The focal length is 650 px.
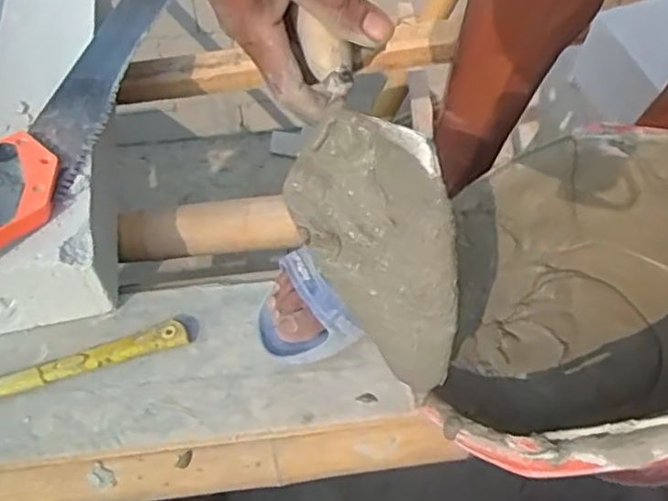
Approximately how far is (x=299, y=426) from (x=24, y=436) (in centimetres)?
26.0

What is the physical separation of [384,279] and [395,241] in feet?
0.074

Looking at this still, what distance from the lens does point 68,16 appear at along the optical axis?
87.5cm

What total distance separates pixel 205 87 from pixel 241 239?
0.291m

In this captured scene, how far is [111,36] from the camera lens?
0.814 m

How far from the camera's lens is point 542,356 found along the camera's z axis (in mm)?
471

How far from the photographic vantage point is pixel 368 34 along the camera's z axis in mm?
362

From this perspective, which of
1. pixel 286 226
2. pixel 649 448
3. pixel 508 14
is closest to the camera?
pixel 649 448

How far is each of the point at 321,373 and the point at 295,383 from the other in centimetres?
2.7

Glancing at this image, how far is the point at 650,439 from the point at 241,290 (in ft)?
1.442

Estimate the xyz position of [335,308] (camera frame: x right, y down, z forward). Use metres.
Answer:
(0.001, 0.056, 0.619)

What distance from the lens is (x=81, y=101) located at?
731 millimetres

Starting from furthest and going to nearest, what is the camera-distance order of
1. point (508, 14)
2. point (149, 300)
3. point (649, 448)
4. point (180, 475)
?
1. point (149, 300)
2. point (180, 475)
3. point (508, 14)
4. point (649, 448)

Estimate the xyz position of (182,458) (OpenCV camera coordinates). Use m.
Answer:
(-0.143, 0.195, 0.599)

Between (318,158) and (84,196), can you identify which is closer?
(318,158)

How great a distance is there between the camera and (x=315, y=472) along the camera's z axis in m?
0.612

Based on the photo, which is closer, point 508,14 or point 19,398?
point 508,14

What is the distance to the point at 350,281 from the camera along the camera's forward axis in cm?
37.5

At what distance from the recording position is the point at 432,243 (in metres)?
0.354

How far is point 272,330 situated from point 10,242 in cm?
25.9

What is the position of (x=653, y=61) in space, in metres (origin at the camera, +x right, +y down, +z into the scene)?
(0.396, -0.235, 0.832)

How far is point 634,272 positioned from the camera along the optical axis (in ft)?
1.671

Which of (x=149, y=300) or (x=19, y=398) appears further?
(x=149, y=300)
